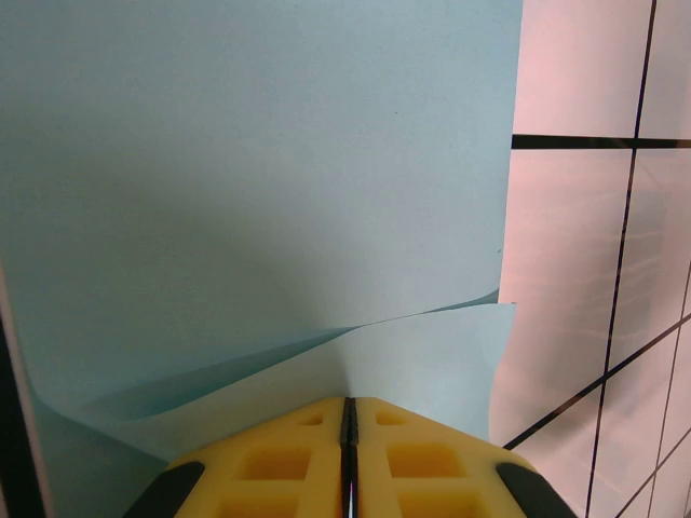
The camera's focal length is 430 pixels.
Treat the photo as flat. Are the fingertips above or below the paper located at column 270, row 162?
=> below
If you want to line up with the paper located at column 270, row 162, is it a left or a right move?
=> left
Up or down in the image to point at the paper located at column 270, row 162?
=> up
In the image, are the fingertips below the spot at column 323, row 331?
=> yes
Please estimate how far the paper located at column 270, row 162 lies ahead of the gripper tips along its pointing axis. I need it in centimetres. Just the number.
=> 0.5
